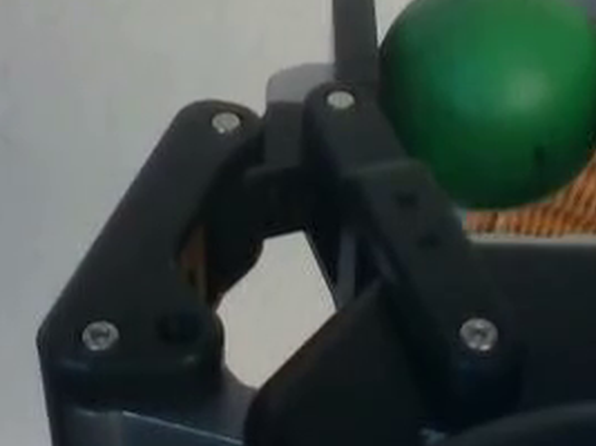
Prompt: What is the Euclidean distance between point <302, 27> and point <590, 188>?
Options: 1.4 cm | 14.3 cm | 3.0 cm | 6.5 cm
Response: 14.3 cm

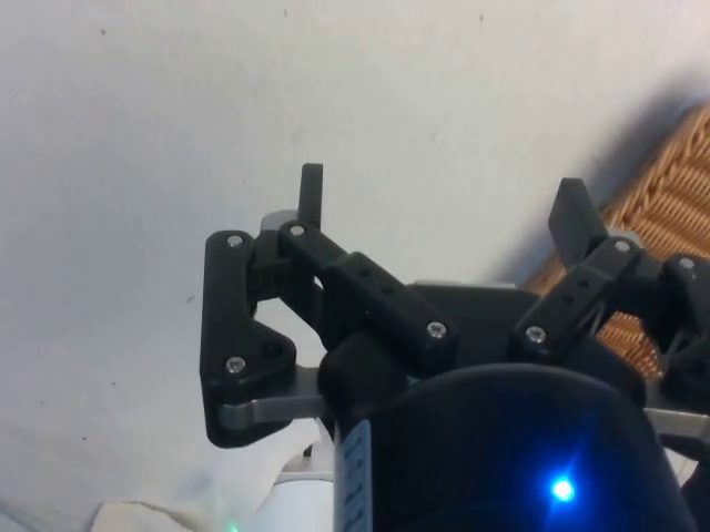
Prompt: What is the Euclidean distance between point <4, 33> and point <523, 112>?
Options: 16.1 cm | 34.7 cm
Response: 34.7 cm

